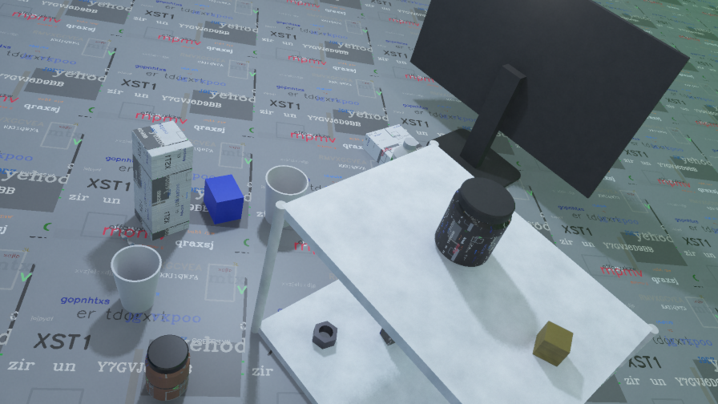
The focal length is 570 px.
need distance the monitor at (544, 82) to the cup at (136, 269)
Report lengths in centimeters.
91.9 cm.
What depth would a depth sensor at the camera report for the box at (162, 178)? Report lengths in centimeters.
96.8 cm.
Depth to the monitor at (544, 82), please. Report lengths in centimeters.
125.8 cm.
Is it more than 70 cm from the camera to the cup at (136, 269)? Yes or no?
Yes.
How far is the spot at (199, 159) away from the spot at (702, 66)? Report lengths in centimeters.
214.7 cm.
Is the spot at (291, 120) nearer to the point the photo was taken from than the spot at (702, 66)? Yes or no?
Yes.
